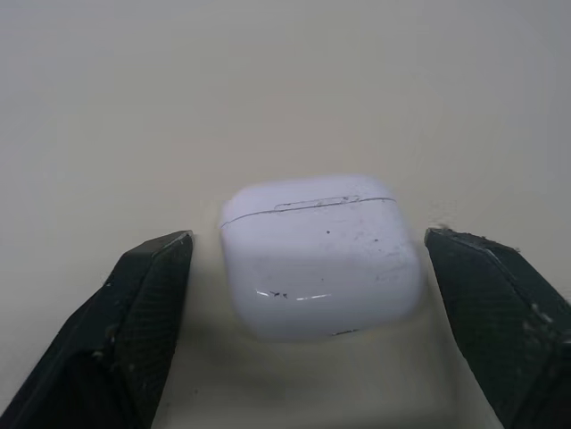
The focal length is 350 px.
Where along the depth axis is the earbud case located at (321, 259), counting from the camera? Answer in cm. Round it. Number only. 8
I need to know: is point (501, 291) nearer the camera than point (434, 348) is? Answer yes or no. Yes
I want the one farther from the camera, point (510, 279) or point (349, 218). point (349, 218)
